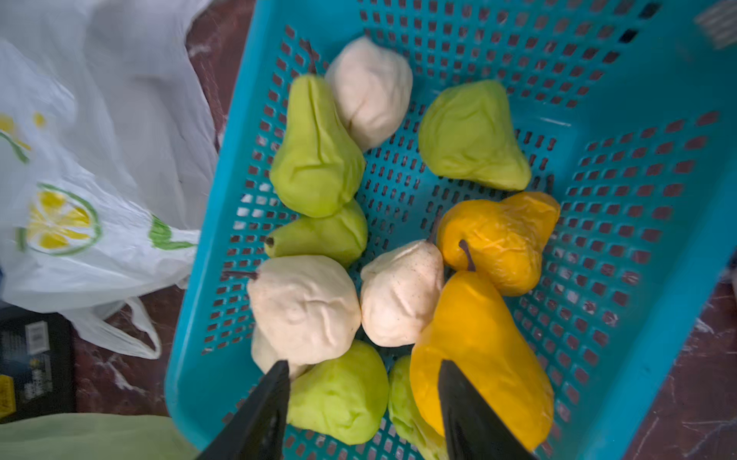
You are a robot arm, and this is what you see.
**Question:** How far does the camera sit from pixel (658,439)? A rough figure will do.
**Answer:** 8 in.

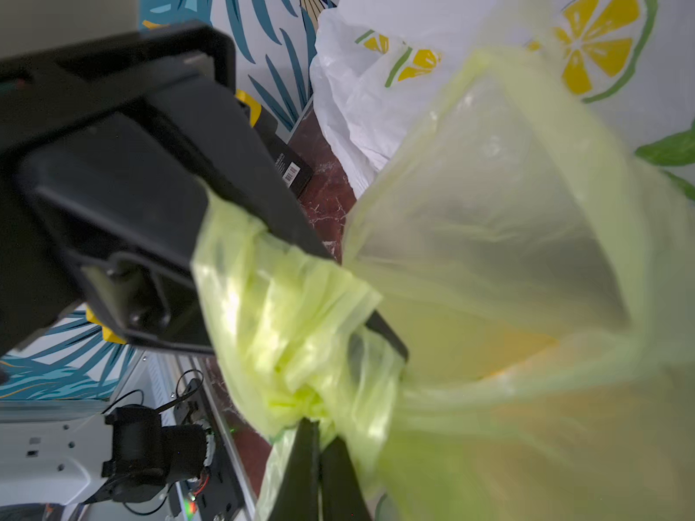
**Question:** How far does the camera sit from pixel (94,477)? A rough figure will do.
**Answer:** 11 in.

